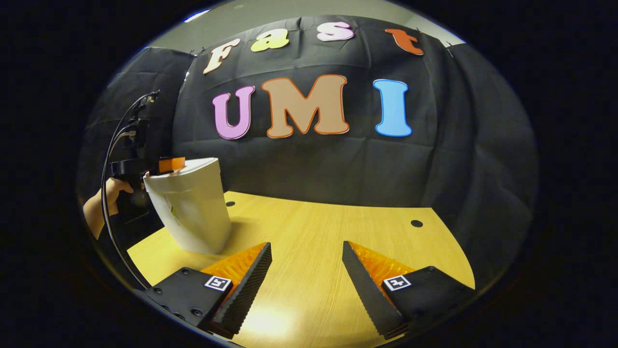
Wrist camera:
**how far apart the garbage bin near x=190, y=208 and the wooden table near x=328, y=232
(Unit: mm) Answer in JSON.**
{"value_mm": 466}

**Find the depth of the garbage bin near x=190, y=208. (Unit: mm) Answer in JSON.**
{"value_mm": 322}

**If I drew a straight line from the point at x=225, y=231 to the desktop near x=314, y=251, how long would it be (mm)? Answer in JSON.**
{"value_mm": 313}

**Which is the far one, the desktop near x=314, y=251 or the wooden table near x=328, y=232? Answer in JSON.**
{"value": "wooden table"}

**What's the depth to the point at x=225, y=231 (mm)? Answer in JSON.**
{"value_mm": 487}

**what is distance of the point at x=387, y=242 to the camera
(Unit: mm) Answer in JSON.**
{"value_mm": 480}

